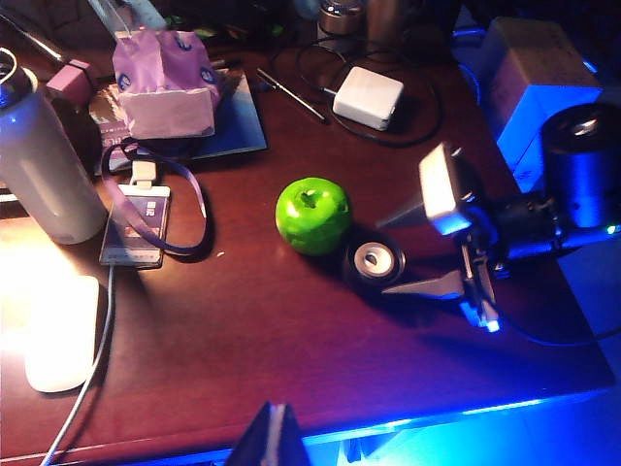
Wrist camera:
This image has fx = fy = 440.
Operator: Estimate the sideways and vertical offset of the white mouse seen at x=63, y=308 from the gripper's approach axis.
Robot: left: 23.7 cm, down: 18.7 cm
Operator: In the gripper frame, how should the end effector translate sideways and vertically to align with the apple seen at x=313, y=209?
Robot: right: 0.1 cm, down: 11.2 cm
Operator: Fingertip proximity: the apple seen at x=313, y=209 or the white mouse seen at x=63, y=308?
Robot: the apple
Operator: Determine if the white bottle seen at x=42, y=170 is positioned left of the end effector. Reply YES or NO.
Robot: YES
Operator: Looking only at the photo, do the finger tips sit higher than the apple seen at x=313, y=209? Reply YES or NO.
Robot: NO
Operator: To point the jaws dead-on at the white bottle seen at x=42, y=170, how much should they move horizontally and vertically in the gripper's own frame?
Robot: left: 23.3 cm, down: 5.8 cm
